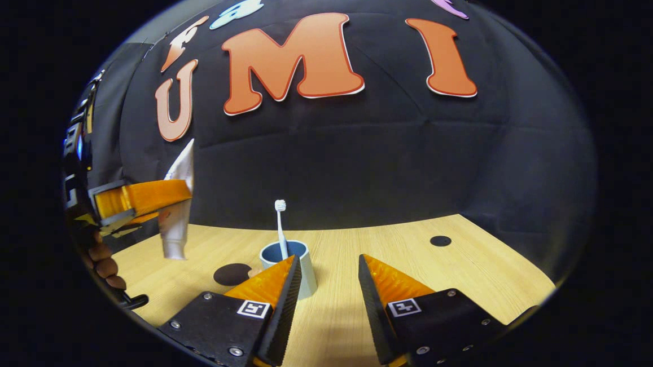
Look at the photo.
Q1. I wonder if the blue cup at [306, 276] is further away from the camera than the dark round coaster at [233, 273]. Reply YES or NO.
A1. NO

Q2. Compute the depth of the surface at [390, 243] in camera coordinates.
A2. roughly 39.4 cm

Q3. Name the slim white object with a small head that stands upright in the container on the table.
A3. It is a toothbrush.

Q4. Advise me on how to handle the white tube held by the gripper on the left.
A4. Hold it gently but firmly, since squeezing a soft tube too hard could push out whatever is inside.

Q5. From where this photo was taken, how far away is the surface at [284, 116]?
A5. roughly 38.3 cm

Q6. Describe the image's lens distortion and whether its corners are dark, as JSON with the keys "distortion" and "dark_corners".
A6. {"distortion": "strong fisheye", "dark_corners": true}

Q7. Give me the range from the camera to the pale wooden desktop at [358, 310].
A7. roughly 20.4 cm

